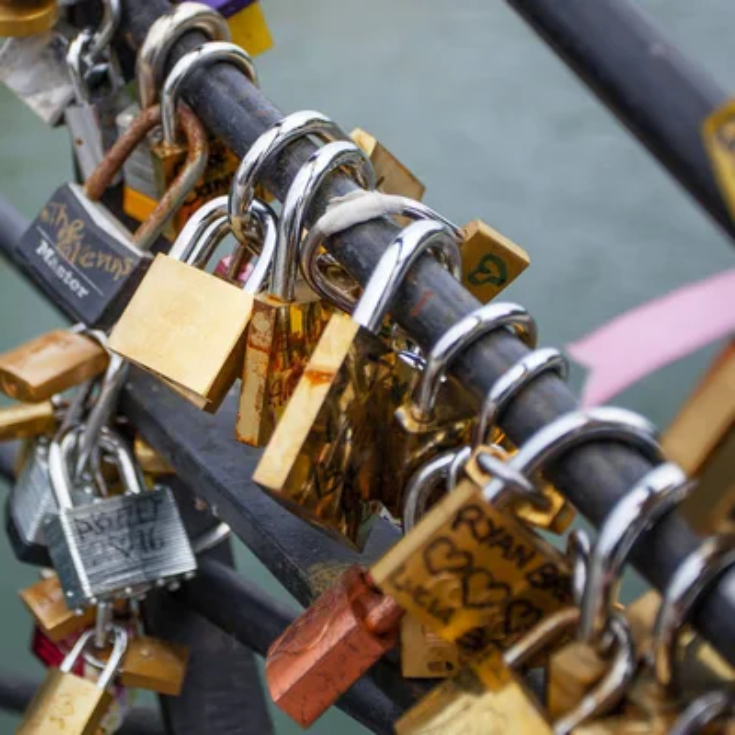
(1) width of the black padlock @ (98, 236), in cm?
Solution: The black padlock @ (98, 236): about 4.3 centimeters.
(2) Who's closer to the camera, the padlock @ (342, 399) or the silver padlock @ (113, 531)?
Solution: the padlock
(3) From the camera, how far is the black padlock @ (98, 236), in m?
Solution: The camera is 0.770 meters from the black padlock @ (98, 236).
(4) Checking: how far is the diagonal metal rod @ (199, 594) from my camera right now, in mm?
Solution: The diagonal metal rod @ (199, 594) sits about 837 millimeters away.
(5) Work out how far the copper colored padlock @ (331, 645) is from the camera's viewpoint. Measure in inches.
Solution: It's 23.9 inches away.
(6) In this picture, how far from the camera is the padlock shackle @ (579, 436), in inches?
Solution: 20.6 inches from the camera.
